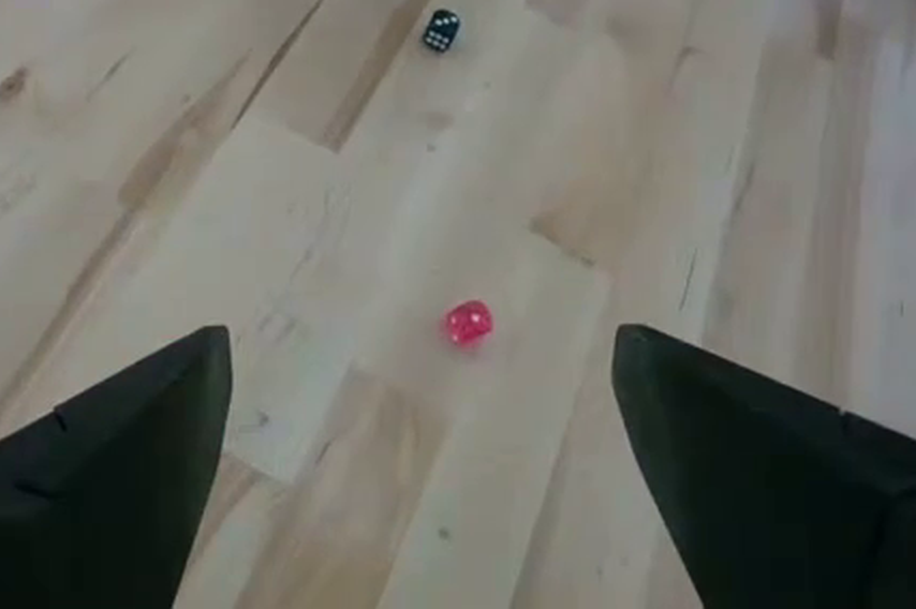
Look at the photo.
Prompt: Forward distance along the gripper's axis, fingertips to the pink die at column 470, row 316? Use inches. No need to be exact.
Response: 6 in

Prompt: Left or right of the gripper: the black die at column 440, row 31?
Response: right

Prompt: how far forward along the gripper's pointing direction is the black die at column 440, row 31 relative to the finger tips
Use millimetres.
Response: 242 mm

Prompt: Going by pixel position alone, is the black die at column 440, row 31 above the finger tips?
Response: yes

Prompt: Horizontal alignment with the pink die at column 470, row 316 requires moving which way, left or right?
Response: right

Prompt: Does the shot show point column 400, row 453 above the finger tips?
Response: no

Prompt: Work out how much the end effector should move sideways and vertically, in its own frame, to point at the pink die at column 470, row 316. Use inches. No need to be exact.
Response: right: 1 in, then down: 3 in

